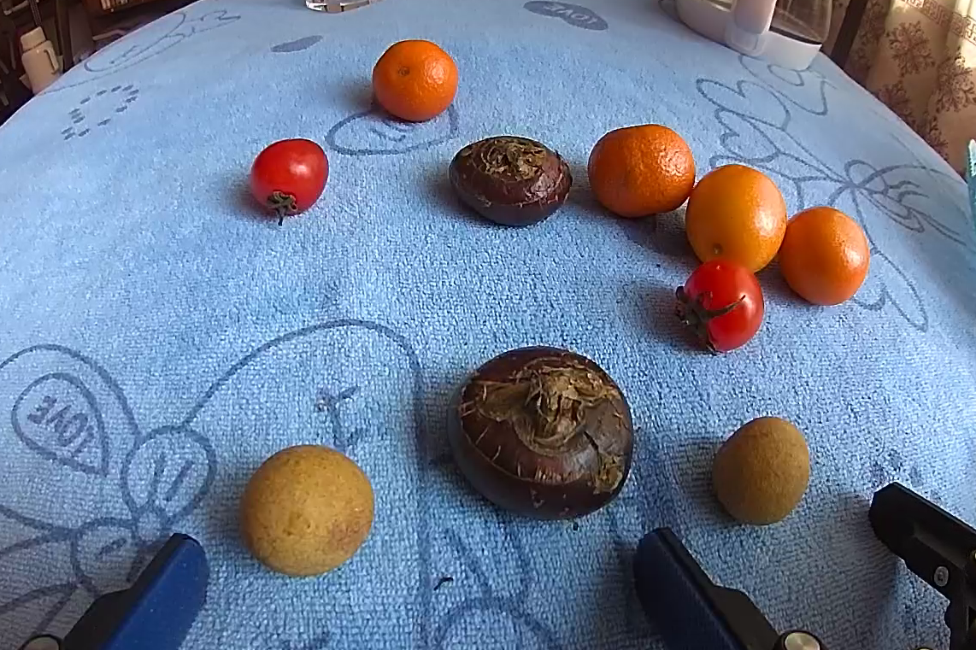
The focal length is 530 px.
Query: Horizontally in the photo, is the path from the tan round fruit at <308, 500> to the red cherry tomato at <722, 299> to the right or to the left?
Result: right
Query: Is the tan round fruit at <308, 500> skinnier than 0.6 inches? Yes or no?
Result: no
Query: Picture-wise, does getting the tan round fruit at <308, 500> to the red cherry tomato at <722, 299> require moving it down or up?
Result: up
